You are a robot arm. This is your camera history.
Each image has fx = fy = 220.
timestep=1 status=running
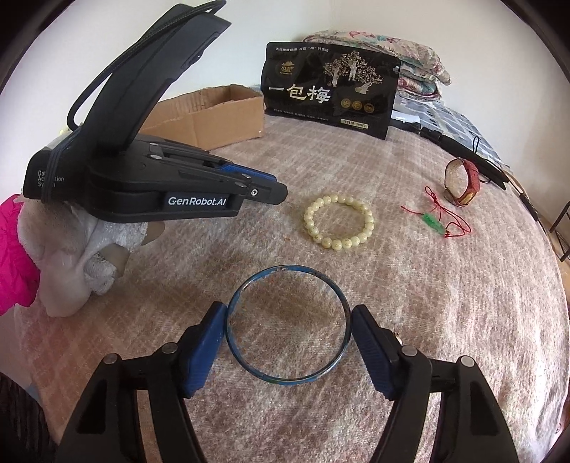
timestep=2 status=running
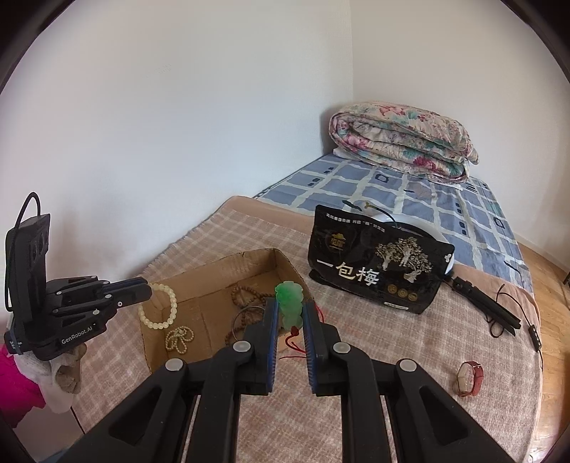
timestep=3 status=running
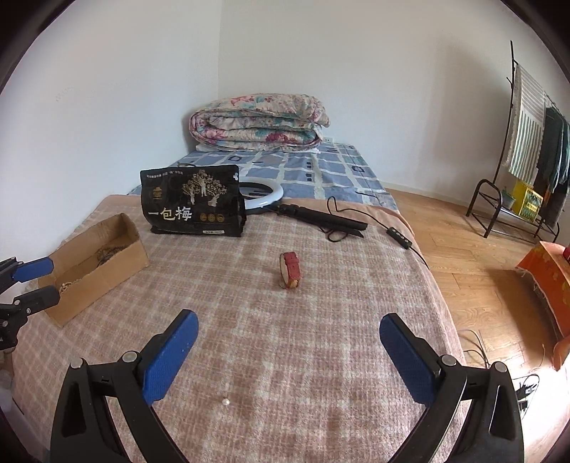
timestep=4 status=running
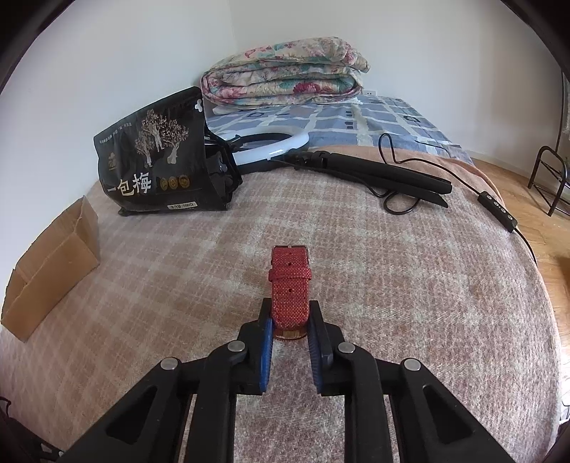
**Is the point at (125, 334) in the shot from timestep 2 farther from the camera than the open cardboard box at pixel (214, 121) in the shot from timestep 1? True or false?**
true

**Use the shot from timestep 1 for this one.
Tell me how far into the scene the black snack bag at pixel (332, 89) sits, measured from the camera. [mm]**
292

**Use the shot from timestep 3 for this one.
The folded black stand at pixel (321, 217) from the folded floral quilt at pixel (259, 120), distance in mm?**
816

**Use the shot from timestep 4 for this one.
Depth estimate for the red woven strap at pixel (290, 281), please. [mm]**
109

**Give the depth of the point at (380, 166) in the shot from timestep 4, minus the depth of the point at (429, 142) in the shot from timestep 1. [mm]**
-88

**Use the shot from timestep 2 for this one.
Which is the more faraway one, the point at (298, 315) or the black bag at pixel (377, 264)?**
black bag at pixel (377, 264)

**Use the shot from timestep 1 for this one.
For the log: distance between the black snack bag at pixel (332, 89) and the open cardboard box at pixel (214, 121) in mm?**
206

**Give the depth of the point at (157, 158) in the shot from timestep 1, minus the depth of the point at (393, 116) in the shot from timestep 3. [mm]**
-1183

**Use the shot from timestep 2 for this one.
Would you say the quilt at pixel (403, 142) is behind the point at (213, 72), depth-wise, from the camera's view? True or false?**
true

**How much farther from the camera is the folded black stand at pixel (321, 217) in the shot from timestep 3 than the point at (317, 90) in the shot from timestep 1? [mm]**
194

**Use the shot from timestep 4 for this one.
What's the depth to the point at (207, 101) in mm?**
890

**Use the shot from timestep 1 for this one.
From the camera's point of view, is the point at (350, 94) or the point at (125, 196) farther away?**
point at (350, 94)

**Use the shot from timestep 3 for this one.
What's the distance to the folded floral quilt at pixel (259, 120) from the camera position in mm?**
1008

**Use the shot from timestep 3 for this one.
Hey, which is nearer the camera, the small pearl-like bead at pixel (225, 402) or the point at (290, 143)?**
small pearl-like bead at pixel (225, 402)

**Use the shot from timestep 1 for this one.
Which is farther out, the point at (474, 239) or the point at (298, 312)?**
point at (474, 239)

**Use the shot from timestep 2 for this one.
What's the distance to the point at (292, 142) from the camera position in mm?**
835

